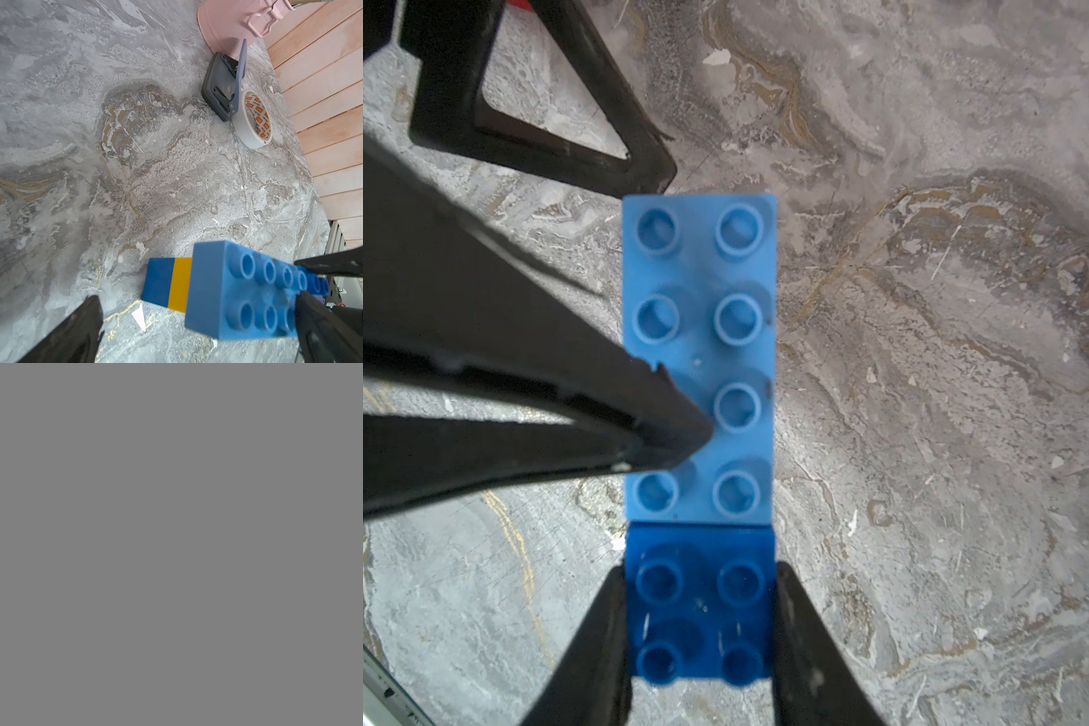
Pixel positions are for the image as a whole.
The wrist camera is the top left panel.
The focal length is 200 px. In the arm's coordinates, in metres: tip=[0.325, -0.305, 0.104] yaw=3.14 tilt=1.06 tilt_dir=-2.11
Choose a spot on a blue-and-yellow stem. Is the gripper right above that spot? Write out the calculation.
Blue-and-yellow stem: pixel (165, 282)
Where the gripper would land: (198, 300)
Error right in the picture ≈ 0.020 m, ignoring height (the point only appears left of the landing spot because of the viewpoint)
Error up in the picture ≈ 0.005 m
Picture right, in the arm's axes = (cos(yaw), sin(yaw)) = (cos(3.14), sin(3.14)) = (-1.000, 0.002)
Picture up, in the arm's axes = (-sin(yaw), cos(yaw)) = (-0.002, -1.000)
Move = error right × picture right + error up × picture up = 0.020 × (-1.000, 0.002) + 0.005 × (-0.002, -1.000) = (-0.020, -0.005) m
New position = tip + move = (0.325, -0.305) + (-0.020, -0.005) = (0.305, -0.310) m
Distance to move = √((-0.020)² + (-0.005)²) = 0.021 m
Lined up (within 0.02 m)? 0.021 ≥ 0.02, so no
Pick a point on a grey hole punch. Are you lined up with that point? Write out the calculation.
Grey hole punch: pixel (223, 85)
Where the gripper would land: (198, 300)
Error right in the picture ≈ 0.107 m
Error up in the picture ≈ 0.248 m
Picture right, in the arm's axes = (cos(yaw), sin(yaw)) = (cos(3.14), sin(3.14)) = (-1.000, 0.002)
Picture up, in the arm's axes = (-sin(yaw), cos(yaw)) = (-0.002, -1.000)
Move = error right × picture right + error up × picture up = 0.107 × (-1.000, 0.002) + 0.248 × (-0.002, -1.000) = (-0.107, -0.248) m
New position = tip + move = (0.325, -0.305) + (-0.107, -0.248) = (0.218, -0.553) m
Distance to move = √((-0.107)² + (-0.248)²) = 0.270 m
Lined up (within 0.02 m)? 0.270 ≥ 0.02, so no
